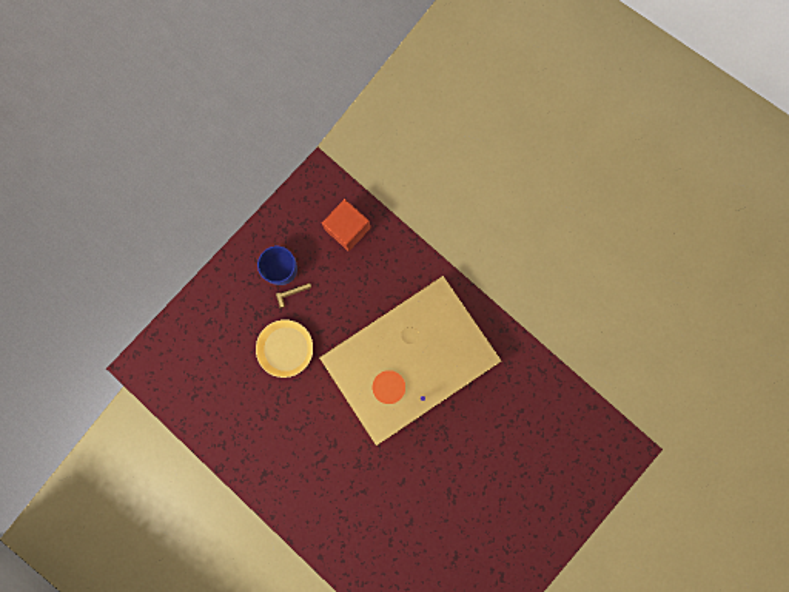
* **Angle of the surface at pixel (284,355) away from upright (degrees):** 90 deg
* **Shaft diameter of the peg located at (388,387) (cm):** 4.2 cm
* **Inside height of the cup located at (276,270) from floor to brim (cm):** 2.8 cm
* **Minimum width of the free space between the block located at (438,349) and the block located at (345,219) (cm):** 10.2 cm
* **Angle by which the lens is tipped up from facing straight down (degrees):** 8 deg
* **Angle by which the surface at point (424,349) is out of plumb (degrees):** 89 deg
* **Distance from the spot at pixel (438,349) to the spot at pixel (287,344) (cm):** 20.2 cm
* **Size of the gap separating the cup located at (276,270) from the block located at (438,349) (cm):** 10.9 cm
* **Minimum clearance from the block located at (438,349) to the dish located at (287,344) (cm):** 1.2 cm
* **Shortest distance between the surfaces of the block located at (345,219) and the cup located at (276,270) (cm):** 5.5 cm
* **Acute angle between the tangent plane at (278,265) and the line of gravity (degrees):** 90 deg
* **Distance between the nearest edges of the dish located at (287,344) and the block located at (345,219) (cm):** 11.8 cm
